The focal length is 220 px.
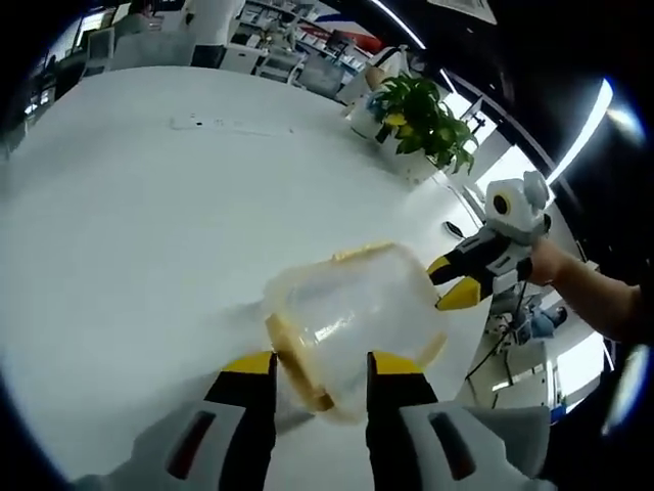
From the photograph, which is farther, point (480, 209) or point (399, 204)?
point (480, 209)

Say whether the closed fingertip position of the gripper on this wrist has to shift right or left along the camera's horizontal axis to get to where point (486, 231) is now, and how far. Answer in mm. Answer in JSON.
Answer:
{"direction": "right", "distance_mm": 218}

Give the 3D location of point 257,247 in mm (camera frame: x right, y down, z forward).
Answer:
(-70, -7, 222)

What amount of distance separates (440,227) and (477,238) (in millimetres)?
409

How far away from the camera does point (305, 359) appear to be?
0.348ft

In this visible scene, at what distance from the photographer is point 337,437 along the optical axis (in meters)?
0.14

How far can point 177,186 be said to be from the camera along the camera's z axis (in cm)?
20.4

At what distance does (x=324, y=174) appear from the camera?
385 millimetres

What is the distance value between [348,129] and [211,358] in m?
0.79

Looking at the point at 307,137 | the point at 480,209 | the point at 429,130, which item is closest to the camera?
the point at 307,137

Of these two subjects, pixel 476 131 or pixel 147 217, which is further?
pixel 476 131

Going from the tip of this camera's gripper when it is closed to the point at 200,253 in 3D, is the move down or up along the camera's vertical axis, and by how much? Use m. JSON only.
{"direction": "up", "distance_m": 0.051}

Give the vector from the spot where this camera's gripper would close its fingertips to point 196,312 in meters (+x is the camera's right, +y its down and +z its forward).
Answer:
(-0.102, -0.002, 0.028)

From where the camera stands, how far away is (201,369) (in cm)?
12.9

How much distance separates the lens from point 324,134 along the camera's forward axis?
529mm

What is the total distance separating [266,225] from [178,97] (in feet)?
1.37

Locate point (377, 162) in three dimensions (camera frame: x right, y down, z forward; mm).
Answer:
(166, -280, 610)

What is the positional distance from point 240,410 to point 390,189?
0.56 m

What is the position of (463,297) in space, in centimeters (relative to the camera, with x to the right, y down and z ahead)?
(13.3, 4.1, 17.2)

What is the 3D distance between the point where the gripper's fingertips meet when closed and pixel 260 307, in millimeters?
83

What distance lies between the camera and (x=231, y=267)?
193mm

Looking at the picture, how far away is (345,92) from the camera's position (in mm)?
1185

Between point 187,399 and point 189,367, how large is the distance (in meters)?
0.03

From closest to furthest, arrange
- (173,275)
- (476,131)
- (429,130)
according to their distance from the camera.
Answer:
1. (173,275)
2. (429,130)
3. (476,131)

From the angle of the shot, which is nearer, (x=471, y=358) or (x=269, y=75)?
(x=471, y=358)

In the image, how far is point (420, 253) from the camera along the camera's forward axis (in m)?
0.41

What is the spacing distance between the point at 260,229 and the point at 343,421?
22.0 centimetres
